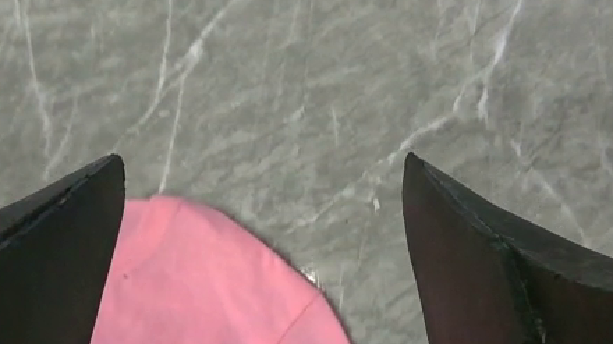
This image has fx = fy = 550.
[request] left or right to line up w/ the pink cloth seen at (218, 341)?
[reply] left
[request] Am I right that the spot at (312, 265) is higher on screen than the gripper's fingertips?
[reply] no
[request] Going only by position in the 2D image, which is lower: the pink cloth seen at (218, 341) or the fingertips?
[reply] the pink cloth seen at (218, 341)
